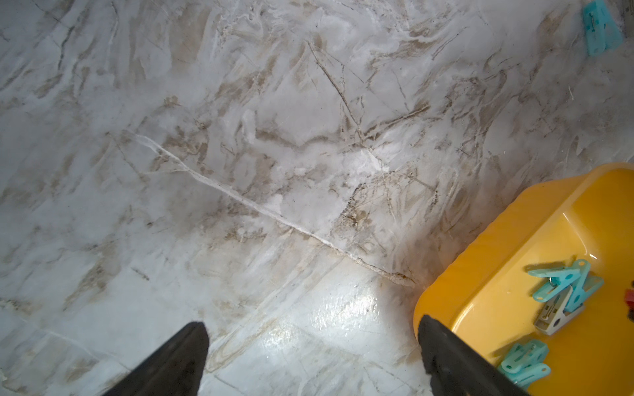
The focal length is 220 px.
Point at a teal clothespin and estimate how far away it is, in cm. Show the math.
Position in the image: (562, 275)
Endpoints: (553, 268), (556, 294)
Apparent span = √((556 − 553)² + (294 − 268)²) = 26 px
Actual span ≈ 2.7 cm
Distance = focal length × actual span ÷ apparent span = 220 × 2.7 ÷ 26 = 22.8 cm
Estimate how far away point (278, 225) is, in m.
0.214
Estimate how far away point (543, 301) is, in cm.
24.6
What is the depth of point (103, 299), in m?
0.195
